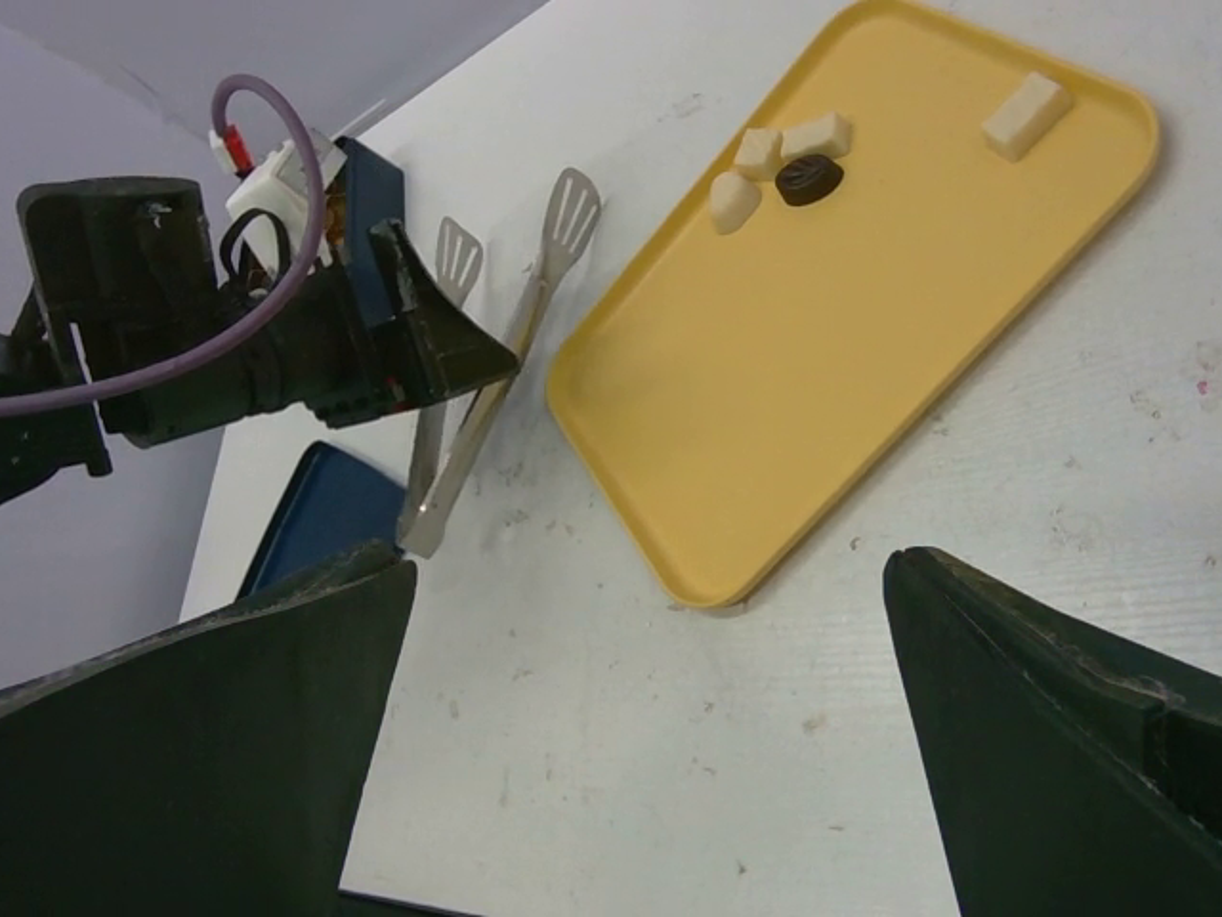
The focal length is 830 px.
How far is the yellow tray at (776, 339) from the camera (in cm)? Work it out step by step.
Real size ≈ 30.8 cm
Opposite edges: (609, 497), (1035, 51)
Size in pixels = √((1035 - 609)² + (497 - 51)²) = 617 px
Distance from the camera = focal length · real size / size in pixels = 830 · 30.8 / 617 = 41.4 cm
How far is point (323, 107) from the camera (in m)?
0.91
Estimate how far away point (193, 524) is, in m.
0.86
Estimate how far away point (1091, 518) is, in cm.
31.6
